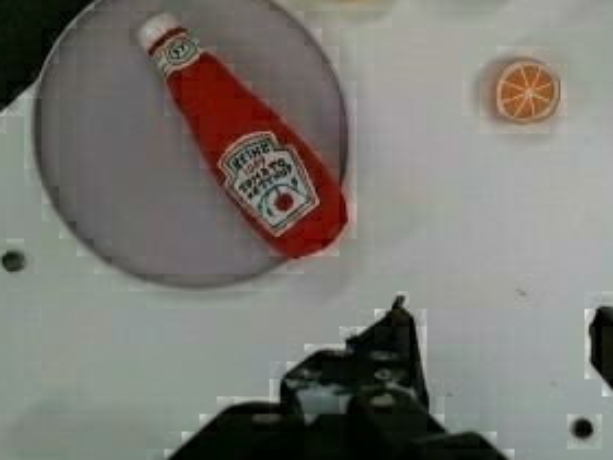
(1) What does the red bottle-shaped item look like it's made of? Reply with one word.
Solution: Fabric
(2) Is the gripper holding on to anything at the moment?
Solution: No, the gripper isn't holding anything.
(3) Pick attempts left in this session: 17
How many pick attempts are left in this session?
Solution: There are 17 pick attempts left in this session.
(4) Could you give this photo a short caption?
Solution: Toy ketchup and orange slice
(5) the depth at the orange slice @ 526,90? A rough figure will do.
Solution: 528 millimeters
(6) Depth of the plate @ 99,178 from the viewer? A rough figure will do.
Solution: 546 millimeters
